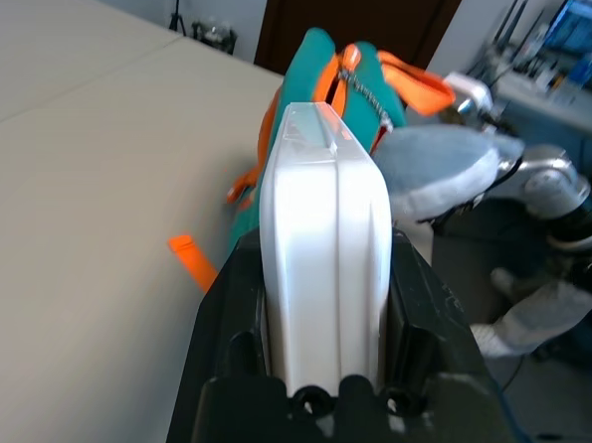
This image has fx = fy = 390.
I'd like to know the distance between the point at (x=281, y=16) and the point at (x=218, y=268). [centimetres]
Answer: 243.5 cm
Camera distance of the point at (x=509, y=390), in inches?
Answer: 58.2 in
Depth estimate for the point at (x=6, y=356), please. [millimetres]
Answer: 294 mm
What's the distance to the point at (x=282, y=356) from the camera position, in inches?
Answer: 3.6 in
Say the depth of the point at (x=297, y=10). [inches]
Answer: 94.9 in
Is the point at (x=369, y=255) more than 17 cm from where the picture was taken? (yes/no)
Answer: no
